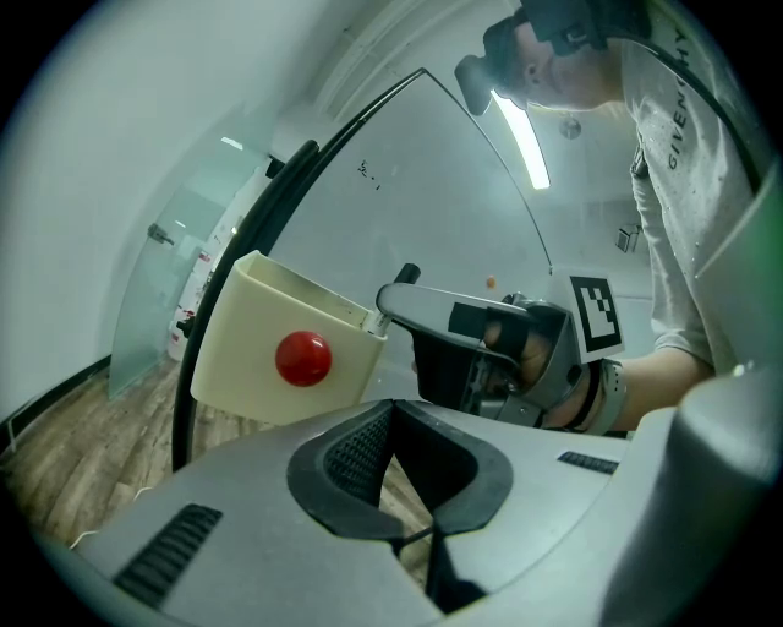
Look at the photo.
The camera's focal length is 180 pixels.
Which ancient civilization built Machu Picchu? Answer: The Inca
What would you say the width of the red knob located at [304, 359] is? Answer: Somewhere near 0.031 m.
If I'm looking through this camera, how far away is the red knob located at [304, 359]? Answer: Approximately 0.093 m.
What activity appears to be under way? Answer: Handling a cream container with handheld grippers
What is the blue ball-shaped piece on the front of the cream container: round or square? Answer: It's round, but red, not blue.
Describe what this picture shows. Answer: A fisheye view past a gripper's black jaws shows a person in a light Givenchy shirt using another handheld gripper beside a cream-coloured container with a red ball-like piece on it, in front of a whiteboard.
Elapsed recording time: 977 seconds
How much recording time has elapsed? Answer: The elapsed recording time is 977 seconds.
